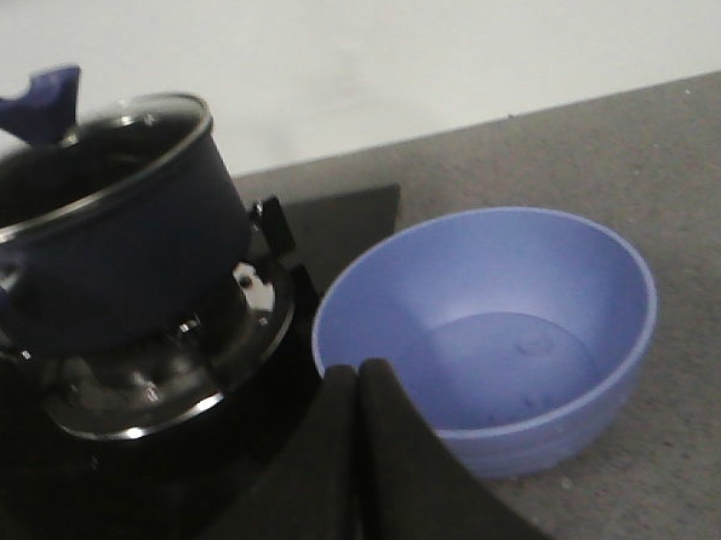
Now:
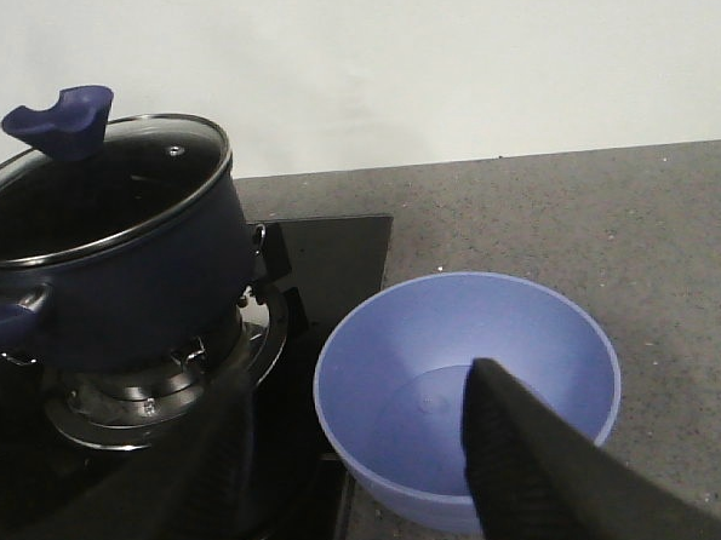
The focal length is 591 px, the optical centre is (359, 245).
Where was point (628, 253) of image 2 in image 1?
[656, 186]
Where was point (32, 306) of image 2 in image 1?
[3, 284]
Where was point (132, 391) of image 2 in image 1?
[131, 377]
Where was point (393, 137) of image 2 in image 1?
[394, 109]
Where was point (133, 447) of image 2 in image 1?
[134, 432]
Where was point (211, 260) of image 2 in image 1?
[196, 226]
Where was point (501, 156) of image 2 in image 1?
[510, 115]
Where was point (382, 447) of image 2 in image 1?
hidden
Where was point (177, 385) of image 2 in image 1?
[177, 367]
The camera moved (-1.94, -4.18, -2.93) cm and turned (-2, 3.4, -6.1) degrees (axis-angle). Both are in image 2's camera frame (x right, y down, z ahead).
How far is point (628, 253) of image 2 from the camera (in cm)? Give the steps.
In image 1: (656, 186)
Lens distortion: small
With the camera's turn undone = (656, 186) rotated by (2, -3.4, 6.1) degrees = (620, 196)
Parallax in y = 196 - 253 = -57 px
Pixels from centre = 196 - 245 = -49 px
Depth = (focal length * move down - pixels from centre * move ahead) / parallax = (591 * (-4.18) - (-49) * (-2.93)) / (-57) = (-2470.38 - 143.57) / (-57) = -2613.95 / (-57) = 45.9 cm
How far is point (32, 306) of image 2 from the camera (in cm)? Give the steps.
In image 1: (3, 284)
Lens distortion: small
With the camera's turn undone = (3, 284) rotated by (2, -3.4, 6.1) degrees = (-47, 223)
Parallax in y = 223 - 306 = -83 px
Pixels from centre = 223 - 245 = -22 px
Depth = (focal length * move down - pixels from centre * move ahead) / parallax = (591 * (-4.18) - (-22) * (-2.93)) / (-83) = (-2470.38 - 64.46) / (-83) = -2534.84 / (-83) = 30.5 cm
